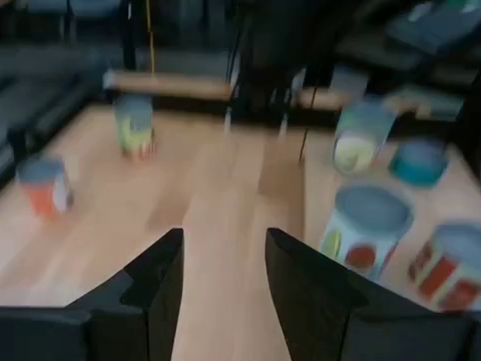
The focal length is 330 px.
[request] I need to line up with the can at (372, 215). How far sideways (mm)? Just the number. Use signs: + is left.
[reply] -148
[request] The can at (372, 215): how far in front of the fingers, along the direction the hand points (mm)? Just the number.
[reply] 163
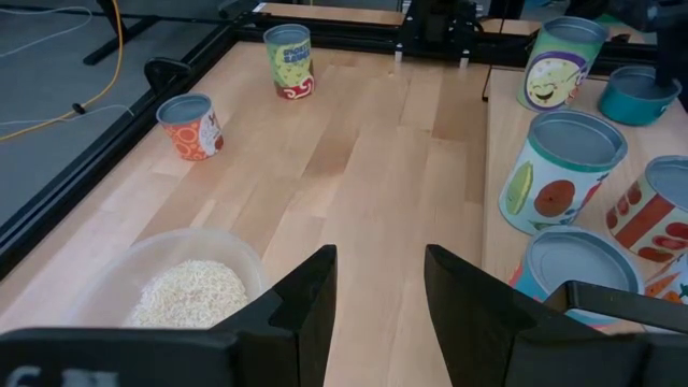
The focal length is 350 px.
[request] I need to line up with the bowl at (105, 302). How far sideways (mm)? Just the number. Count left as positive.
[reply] 209
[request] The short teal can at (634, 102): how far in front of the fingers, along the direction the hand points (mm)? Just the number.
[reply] 288
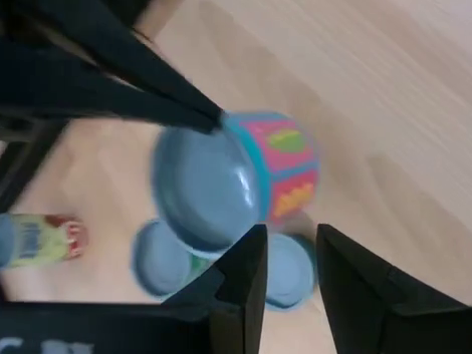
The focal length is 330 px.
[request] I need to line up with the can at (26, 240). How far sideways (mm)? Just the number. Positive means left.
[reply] 274
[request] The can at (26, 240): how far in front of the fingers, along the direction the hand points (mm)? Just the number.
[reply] 221
